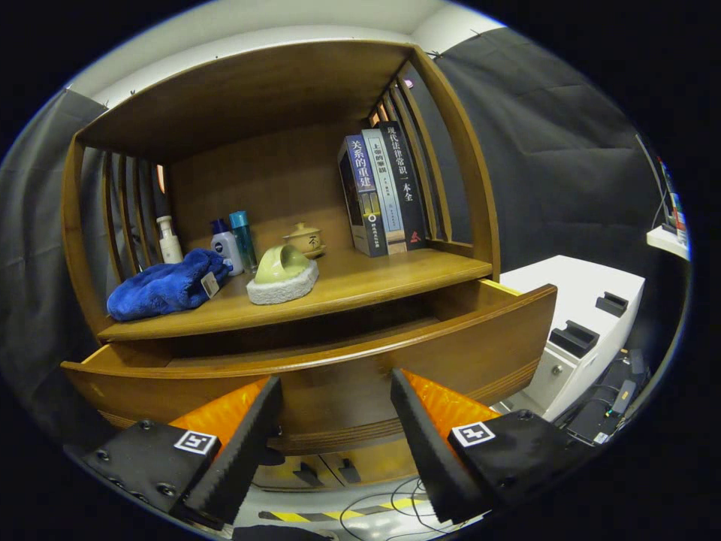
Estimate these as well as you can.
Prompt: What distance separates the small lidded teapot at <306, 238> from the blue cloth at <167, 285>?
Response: 29.3 cm

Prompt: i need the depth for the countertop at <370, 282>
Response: 28.3 cm

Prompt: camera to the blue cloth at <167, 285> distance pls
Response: 24.8 cm

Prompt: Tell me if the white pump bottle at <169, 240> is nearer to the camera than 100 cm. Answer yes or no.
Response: yes

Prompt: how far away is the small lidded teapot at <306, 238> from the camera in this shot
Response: 48.7 cm

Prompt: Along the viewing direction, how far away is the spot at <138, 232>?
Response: 33.8 cm

